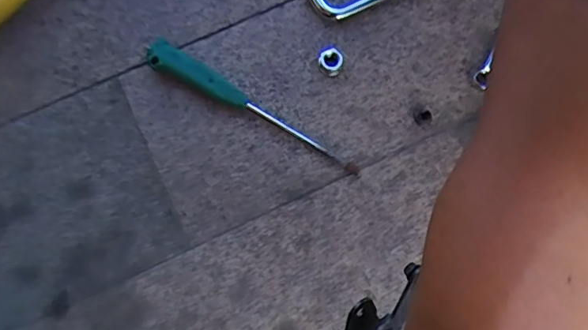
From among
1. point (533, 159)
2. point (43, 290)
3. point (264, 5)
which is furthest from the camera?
point (264, 5)

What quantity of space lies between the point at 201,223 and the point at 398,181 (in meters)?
0.206

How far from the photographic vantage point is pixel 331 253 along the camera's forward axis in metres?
0.491

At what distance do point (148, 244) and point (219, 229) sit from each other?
0.072 metres

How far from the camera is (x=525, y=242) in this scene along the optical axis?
0.507 ft

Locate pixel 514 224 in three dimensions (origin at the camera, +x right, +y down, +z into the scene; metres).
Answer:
(0.070, 0.019, 0.157)

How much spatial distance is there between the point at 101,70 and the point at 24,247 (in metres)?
0.196

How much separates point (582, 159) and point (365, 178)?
36.0cm

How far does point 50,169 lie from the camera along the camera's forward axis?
0.506 meters

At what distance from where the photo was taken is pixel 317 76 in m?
0.532

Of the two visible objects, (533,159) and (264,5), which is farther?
(264,5)

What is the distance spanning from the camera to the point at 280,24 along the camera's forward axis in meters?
0.547

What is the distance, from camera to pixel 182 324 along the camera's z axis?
0.475 m

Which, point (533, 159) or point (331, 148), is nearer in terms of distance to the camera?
point (533, 159)

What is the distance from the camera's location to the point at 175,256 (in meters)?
0.487

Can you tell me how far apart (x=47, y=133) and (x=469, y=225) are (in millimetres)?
469

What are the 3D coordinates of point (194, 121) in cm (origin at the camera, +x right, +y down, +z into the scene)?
(-10.4, -4.5, 51.1)

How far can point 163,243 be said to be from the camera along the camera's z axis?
1.606 ft

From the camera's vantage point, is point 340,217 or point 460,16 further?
point 460,16

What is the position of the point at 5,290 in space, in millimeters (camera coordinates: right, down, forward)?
(-282, 123, 479)

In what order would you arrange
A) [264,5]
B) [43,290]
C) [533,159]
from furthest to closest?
[264,5]
[43,290]
[533,159]

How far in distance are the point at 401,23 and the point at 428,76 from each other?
68 millimetres

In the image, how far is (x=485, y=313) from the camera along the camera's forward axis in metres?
0.156
